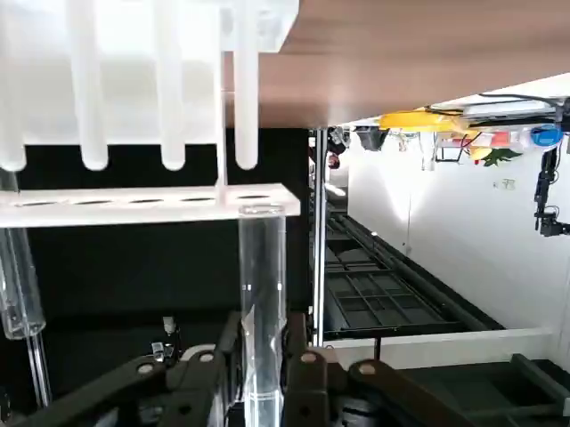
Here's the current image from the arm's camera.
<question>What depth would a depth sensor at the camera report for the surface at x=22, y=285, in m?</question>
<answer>0.16</answer>
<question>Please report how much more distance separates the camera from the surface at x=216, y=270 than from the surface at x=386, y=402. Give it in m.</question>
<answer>1.34</answer>
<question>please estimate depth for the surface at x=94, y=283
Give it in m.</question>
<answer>1.36</answer>
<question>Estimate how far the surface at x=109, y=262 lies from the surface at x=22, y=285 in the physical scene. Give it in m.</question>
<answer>1.33</answer>
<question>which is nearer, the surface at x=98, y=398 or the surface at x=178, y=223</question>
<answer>surface at x=98, y=398</answer>
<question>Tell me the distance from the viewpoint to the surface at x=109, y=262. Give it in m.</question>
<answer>1.36</answer>
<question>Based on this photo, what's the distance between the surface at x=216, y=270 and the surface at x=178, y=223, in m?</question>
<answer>0.25</answer>
